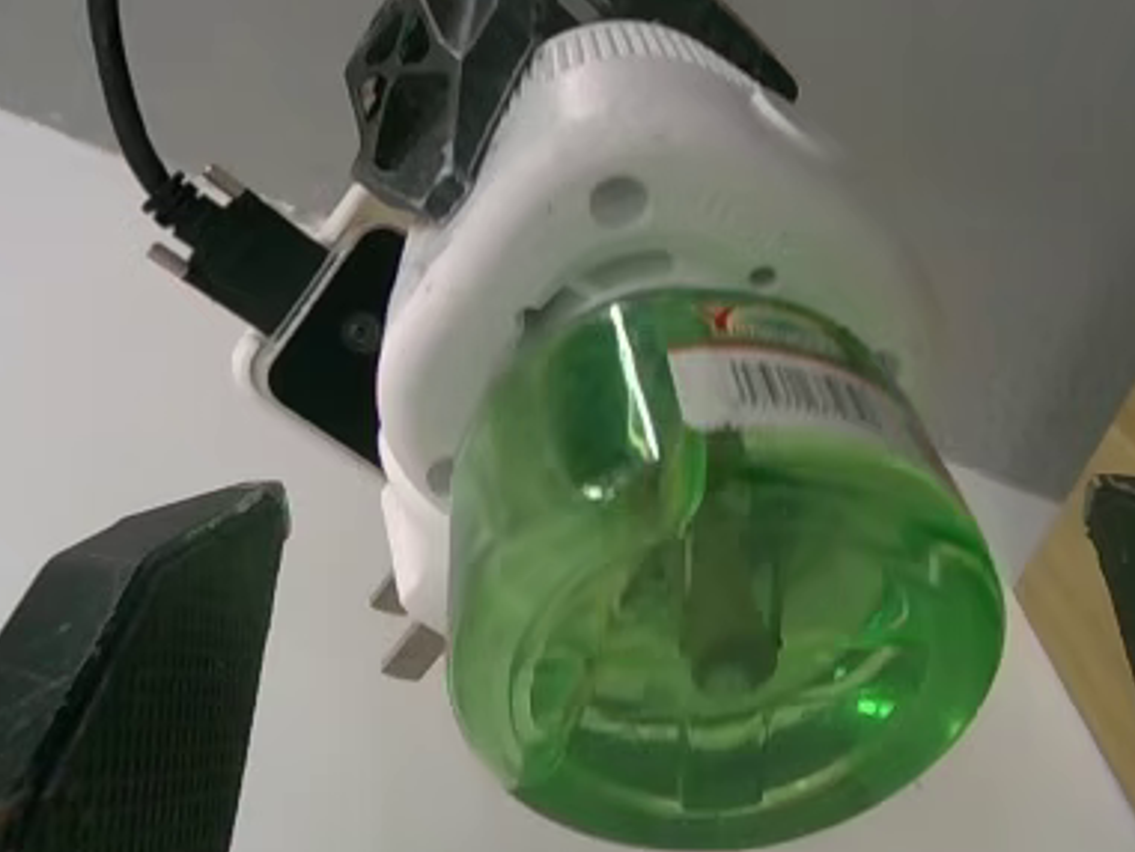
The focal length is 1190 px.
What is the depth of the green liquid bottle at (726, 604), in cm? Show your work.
Physical size ~ 5.5 cm
Edges: (726, 293), (726, 847)
Size in pixels = 847 - 293 = 554 px
Distance = focal length * physical size / size in pixels = 1190 * 5.5 / 554 = 11.8 cm
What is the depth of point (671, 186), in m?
0.120
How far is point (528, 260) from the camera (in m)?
0.124
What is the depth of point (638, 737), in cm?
11.3
